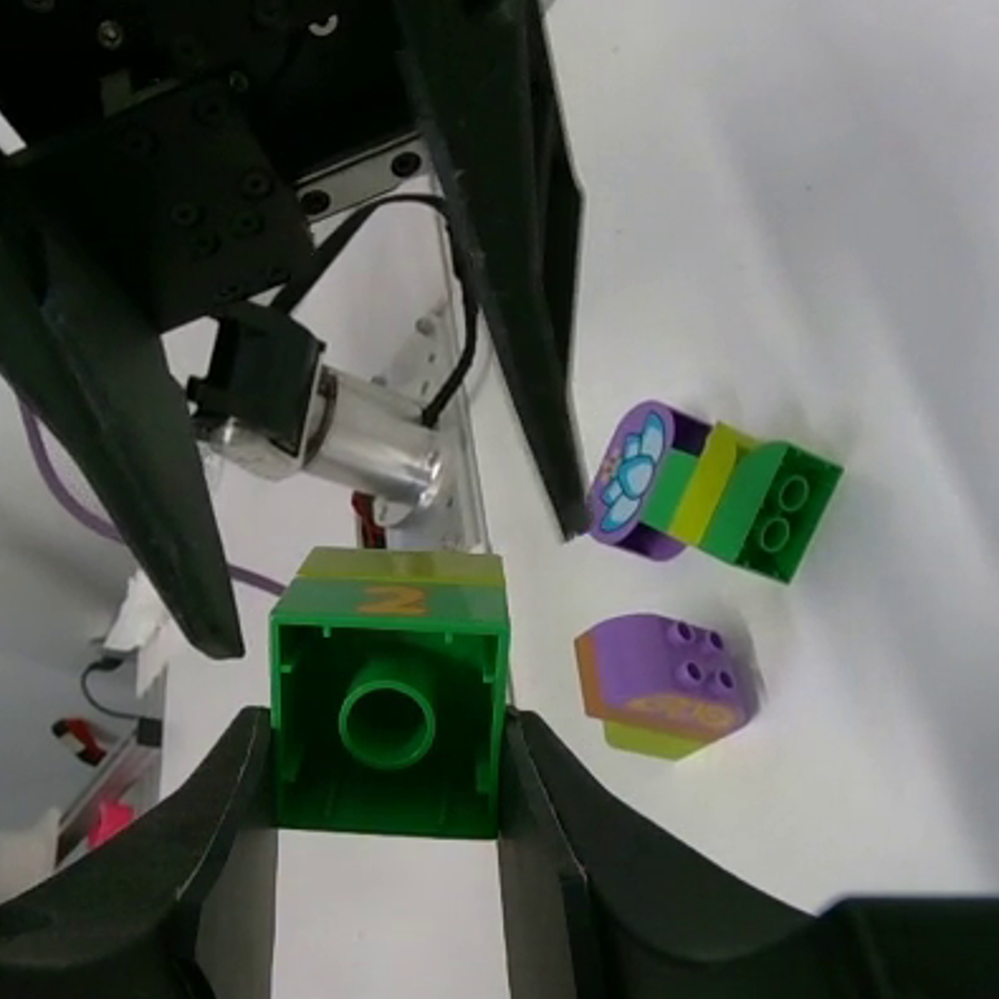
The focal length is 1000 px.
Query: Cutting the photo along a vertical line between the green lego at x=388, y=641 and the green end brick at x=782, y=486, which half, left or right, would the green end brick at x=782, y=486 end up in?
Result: Right.
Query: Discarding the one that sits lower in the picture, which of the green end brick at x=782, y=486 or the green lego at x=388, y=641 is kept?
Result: The green end brick.
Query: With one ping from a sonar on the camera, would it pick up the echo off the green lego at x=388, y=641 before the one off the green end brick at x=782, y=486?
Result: Yes.
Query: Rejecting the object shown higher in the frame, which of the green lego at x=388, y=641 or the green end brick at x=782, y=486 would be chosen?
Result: The green lego.
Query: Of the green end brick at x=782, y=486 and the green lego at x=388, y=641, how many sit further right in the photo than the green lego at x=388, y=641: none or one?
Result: One.
